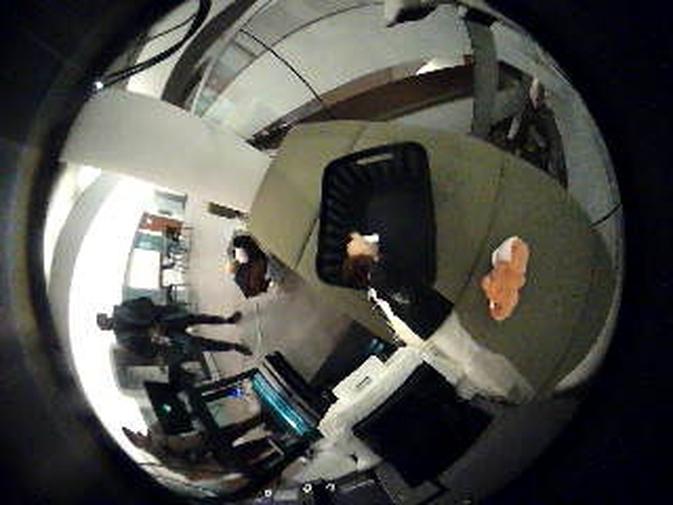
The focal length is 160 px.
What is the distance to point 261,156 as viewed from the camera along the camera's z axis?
111.1cm

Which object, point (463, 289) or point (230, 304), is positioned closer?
point (463, 289)

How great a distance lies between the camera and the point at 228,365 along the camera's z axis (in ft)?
6.114

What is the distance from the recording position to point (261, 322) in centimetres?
147.4

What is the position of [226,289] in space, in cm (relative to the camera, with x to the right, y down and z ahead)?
(-160.3, 58.9, 200.0)

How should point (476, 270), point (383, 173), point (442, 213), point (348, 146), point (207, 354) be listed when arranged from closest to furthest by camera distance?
1. point (476, 270)
2. point (442, 213)
3. point (383, 173)
4. point (348, 146)
5. point (207, 354)

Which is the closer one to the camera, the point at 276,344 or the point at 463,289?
the point at 463,289

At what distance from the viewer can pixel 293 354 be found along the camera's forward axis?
1214mm

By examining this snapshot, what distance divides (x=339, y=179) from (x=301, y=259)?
1.185ft

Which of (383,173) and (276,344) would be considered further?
(276,344)

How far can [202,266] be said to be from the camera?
9.145 ft

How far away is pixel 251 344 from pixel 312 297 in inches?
45.45

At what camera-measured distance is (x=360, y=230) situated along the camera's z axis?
1.742 feet

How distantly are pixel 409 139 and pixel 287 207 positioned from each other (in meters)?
0.619

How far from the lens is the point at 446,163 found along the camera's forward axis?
1.321ft

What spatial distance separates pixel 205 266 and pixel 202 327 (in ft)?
4.675

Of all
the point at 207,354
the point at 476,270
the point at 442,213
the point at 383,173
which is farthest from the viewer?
the point at 207,354

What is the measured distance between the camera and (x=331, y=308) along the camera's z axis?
1.089 metres

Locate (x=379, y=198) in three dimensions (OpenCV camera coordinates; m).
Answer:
(0.150, -0.171, 0.508)

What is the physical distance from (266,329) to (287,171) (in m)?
1.465

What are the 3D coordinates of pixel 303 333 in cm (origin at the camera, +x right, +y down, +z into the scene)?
(-25.4, 68.8, 118.4)

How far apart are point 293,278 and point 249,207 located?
2.408ft

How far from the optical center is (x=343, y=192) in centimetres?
54.4
